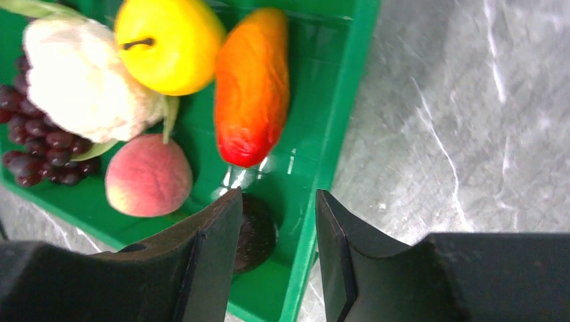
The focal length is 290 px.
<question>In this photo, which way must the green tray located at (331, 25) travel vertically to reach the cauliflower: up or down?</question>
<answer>Down</answer>
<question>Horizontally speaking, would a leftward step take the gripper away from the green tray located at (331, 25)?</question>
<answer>Yes</answer>
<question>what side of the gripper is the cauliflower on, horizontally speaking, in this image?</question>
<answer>Left</answer>
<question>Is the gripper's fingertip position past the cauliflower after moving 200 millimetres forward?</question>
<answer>Yes</answer>
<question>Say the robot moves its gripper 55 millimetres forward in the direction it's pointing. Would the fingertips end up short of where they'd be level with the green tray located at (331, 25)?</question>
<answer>Yes</answer>
